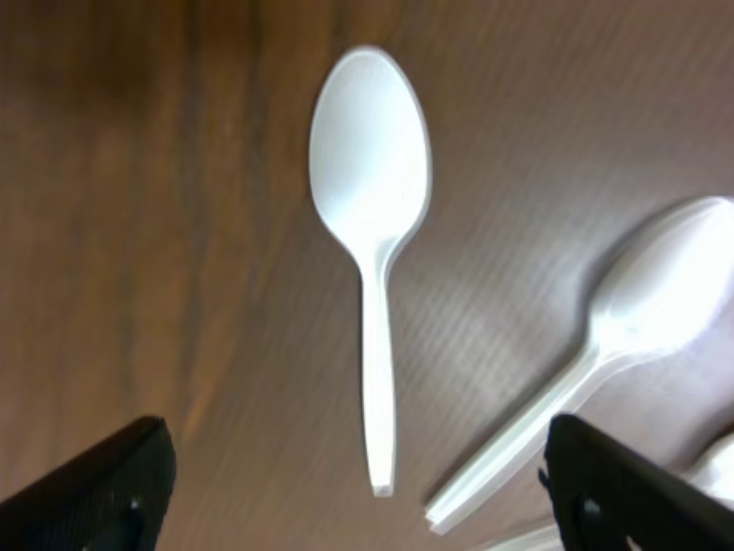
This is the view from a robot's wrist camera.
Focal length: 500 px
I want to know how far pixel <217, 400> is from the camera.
19.5 centimetres

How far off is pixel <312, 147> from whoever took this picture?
15.3 centimetres

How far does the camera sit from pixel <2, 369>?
19.2 centimetres

